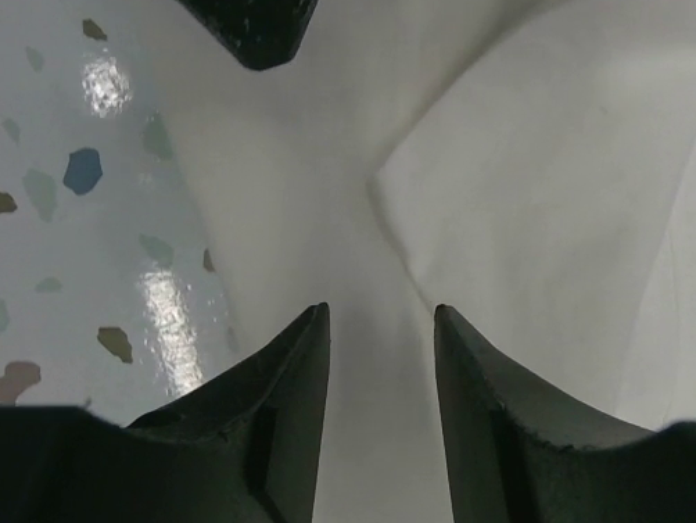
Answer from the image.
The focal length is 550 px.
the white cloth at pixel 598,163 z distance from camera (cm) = 19.8
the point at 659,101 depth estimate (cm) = 19.7
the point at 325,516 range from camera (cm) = 20.4
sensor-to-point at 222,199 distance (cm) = 19.1
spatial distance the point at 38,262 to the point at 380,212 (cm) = 11.7
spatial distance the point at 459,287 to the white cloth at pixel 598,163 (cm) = 7.0
